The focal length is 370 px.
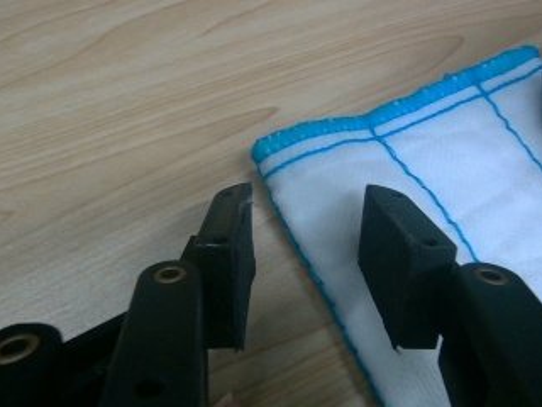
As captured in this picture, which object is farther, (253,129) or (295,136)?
(253,129)

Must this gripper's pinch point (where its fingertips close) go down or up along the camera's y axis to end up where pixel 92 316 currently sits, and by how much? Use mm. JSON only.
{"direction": "down", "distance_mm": 23}

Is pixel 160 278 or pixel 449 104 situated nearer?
pixel 160 278

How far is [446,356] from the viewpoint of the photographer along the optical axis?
68 mm

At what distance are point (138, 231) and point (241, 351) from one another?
0.153 feet

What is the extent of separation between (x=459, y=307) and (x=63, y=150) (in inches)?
4.81

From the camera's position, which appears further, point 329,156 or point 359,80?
point 359,80

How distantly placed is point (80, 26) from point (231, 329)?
0.140m

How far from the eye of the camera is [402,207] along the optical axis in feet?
0.274

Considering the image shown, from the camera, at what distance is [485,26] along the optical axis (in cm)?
17.1

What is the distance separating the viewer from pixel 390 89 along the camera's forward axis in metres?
0.147

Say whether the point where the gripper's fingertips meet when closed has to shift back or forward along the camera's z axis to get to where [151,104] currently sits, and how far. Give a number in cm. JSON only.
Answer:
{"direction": "forward", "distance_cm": 1.9}

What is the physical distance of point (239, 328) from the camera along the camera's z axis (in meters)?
0.076

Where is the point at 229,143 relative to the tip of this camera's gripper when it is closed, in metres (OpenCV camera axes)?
(-0.025, -0.028, 0.015)

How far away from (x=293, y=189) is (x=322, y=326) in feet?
0.127

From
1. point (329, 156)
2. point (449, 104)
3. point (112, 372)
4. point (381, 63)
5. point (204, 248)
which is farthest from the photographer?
point (381, 63)

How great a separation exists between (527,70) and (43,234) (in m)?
0.178

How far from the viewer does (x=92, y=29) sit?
147 mm

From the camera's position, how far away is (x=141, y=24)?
15.0 centimetres

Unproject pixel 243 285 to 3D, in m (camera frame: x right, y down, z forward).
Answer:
(-0.006, 0.018, 0.080)

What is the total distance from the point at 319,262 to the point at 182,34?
0.363ft

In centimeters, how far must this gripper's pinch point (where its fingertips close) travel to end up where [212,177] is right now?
3.5

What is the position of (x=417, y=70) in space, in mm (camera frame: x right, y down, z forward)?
(62, -56, 153)

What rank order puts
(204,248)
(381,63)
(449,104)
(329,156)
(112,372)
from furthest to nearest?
1. (381,63)
2. (449,104)
3. (329,156)
4. (204,248)
5. (112,372)

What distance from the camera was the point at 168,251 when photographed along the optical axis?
0.358 ft

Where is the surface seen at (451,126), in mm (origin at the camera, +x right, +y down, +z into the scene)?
(62, -26, 124)

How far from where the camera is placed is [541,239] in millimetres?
103
